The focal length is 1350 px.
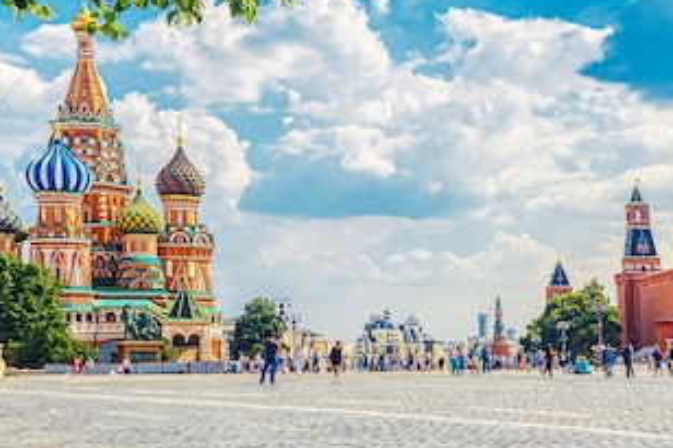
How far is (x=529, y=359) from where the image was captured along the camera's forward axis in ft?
245

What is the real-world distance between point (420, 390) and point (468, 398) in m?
6.16

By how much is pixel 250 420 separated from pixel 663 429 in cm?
626

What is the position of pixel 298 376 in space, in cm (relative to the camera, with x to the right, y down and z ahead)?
(-146, 581, 5186)

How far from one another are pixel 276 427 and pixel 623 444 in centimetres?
549

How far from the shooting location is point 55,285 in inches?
3115

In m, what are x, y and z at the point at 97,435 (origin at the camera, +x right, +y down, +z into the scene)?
(-3.15, 2.78, 17.88)

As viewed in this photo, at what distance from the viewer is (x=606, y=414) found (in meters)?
22.4

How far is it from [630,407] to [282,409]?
634 cm

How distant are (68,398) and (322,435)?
45.7 feet

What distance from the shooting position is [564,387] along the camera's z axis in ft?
123

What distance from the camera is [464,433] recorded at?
1760 cm

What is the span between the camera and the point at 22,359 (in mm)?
73545

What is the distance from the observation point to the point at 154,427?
19515 mm

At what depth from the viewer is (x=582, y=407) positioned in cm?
2488

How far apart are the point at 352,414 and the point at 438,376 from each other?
104 feet

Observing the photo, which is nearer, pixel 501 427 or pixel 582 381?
pixel 501 427

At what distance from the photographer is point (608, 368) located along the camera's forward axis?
54740 mm

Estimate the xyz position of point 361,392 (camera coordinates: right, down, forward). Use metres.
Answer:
(0.61, 4.11, 33.48)
